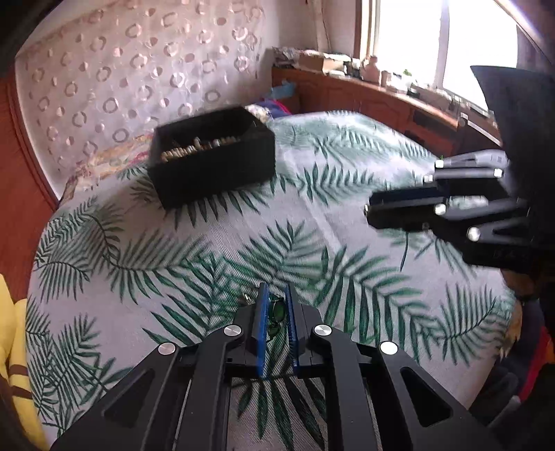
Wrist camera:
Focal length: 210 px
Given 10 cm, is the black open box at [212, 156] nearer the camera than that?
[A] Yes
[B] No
B
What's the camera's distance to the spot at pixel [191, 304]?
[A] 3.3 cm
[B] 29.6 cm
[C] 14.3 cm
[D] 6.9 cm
C
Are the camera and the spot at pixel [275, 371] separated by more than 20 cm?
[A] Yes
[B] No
B
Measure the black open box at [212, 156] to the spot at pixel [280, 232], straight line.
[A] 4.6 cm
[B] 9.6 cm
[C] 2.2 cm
B
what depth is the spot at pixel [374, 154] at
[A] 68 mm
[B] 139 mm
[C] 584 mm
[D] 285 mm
D
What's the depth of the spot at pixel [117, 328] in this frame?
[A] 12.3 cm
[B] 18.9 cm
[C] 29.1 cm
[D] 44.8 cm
A
